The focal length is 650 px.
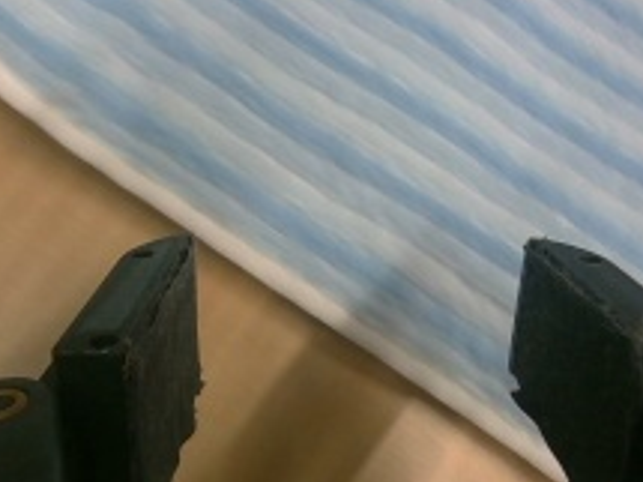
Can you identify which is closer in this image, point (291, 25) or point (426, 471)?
point (426, 471)

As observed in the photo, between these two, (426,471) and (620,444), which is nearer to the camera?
(620,444)

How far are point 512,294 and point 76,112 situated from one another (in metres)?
0.105

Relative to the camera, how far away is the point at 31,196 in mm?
136

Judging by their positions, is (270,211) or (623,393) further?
(270,211)

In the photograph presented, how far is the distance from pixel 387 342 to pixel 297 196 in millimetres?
38

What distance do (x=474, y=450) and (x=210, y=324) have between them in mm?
61

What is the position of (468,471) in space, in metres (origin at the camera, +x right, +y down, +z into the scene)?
(0.030, 0.048, 0.134)

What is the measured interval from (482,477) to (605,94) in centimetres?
9.8

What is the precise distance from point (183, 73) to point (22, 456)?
108mm

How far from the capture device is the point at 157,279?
0.279ft

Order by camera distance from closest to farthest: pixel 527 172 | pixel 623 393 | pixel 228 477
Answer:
pixel 623 393, pixel 228 477, pixel 527 172

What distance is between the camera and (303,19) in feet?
0.518

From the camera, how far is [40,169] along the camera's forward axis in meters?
0.138

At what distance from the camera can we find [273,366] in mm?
134

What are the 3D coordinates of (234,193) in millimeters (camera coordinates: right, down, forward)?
(-19, -10, 142)

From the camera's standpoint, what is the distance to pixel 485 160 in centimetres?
15.4

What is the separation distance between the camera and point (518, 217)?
0.152 m

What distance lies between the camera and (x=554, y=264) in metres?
0.092

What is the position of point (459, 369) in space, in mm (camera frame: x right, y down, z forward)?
(29, 28, 139)

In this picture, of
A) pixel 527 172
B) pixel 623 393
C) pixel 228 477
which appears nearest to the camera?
pixel 623 393

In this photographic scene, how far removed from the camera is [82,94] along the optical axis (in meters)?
0.144

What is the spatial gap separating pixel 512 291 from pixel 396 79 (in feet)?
0.186
